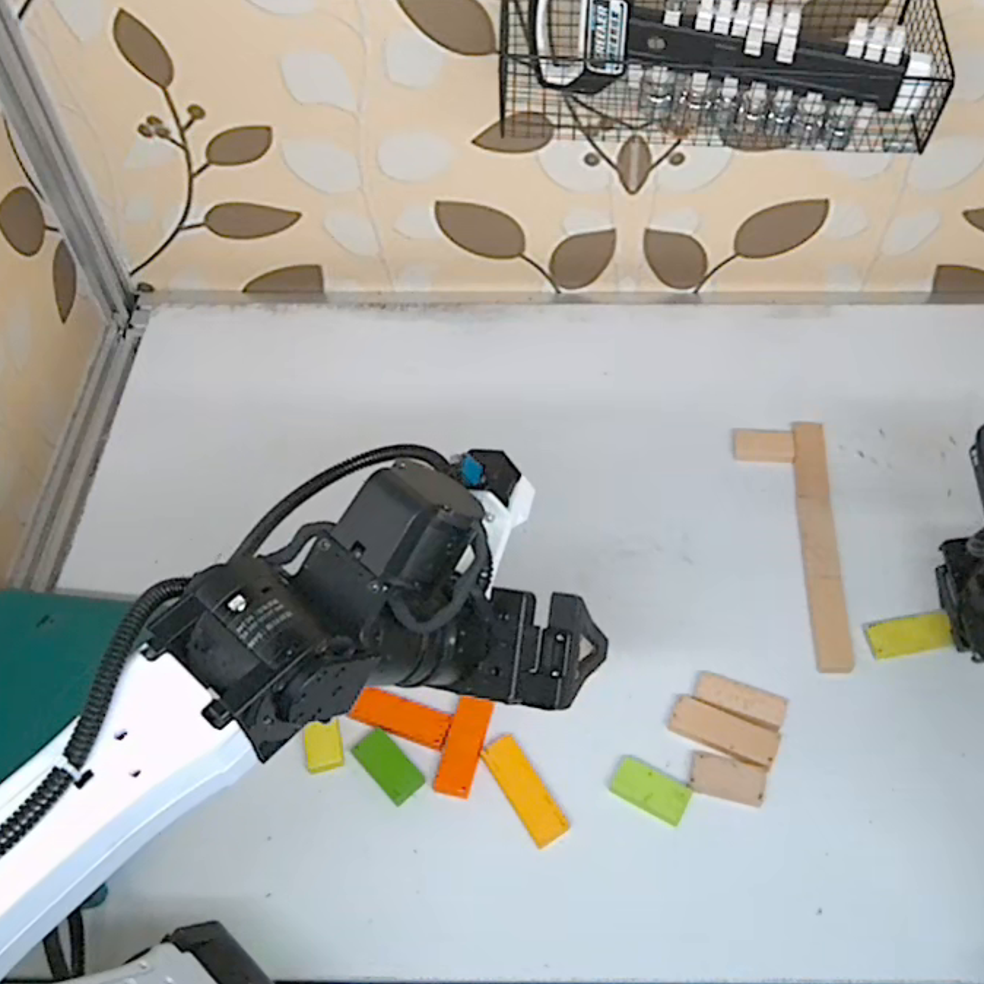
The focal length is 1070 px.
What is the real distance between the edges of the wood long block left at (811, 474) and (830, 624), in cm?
15.4
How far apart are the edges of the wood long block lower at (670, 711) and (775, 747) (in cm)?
9.2
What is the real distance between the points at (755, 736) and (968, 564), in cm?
22.8
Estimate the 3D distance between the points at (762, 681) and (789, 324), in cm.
44.3
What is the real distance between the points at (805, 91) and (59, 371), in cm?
77.4
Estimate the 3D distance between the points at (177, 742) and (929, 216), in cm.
98.2
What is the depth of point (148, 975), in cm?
61.7
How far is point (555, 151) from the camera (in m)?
1.110
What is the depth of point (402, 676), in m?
0.583
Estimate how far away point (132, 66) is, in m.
1.045
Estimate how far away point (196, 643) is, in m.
0.489
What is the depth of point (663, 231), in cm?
119.4
